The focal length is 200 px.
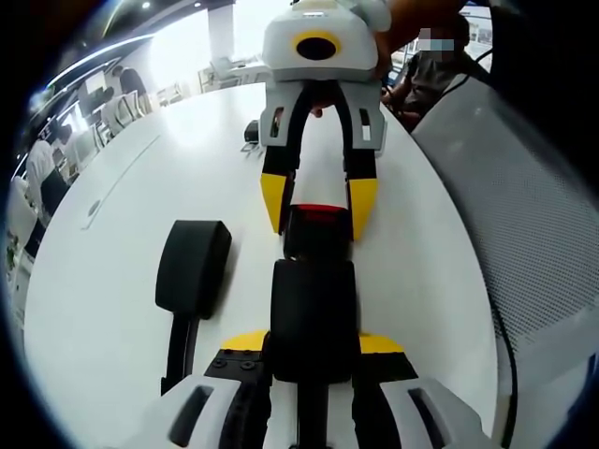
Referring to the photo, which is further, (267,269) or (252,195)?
(252,195)

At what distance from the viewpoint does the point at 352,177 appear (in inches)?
5.40

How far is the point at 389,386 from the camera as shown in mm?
51

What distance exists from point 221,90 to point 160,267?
0.784m

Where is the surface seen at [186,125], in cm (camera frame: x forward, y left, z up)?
(34.4, 28.6, 26.7)

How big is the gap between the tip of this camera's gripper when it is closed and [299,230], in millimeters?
72

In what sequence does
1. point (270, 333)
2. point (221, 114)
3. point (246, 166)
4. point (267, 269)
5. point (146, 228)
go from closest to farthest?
point (270, 333) → point (267, 269) → point (146, 228) → point (246, 166) → point (221, 114)

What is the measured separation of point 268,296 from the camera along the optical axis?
13.9 centimetres

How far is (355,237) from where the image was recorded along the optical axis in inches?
6.04

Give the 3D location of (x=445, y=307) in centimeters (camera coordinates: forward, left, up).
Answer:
(13.1, -11.5, -5.7)

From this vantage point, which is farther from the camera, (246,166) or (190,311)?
(246,166)

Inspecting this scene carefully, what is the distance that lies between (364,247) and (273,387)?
131mm

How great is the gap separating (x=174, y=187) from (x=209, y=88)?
4.307m

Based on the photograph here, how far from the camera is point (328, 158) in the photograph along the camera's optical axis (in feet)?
0.780

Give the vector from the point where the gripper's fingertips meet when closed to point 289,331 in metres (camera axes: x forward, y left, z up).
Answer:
(-0.017, 0.014, 0.009)

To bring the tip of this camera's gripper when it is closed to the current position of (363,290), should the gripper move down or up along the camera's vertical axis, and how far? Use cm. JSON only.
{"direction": "up", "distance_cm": 2.0}

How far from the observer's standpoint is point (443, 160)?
0.241 meters

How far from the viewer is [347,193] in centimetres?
14.6

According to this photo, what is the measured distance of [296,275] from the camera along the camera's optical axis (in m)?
0.114

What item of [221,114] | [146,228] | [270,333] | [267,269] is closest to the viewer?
[270,333]

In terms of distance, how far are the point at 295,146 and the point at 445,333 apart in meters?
0.196

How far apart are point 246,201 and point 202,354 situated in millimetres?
147

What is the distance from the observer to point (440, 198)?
0.205 metres

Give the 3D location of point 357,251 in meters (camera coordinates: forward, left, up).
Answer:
(0.162, -0.041, -0.010)

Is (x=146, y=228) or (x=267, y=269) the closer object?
(x=267, y=269)

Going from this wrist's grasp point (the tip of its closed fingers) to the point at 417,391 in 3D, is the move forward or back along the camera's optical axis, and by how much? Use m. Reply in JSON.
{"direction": "back", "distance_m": 0.070}

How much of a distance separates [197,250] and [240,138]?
0.226 metres
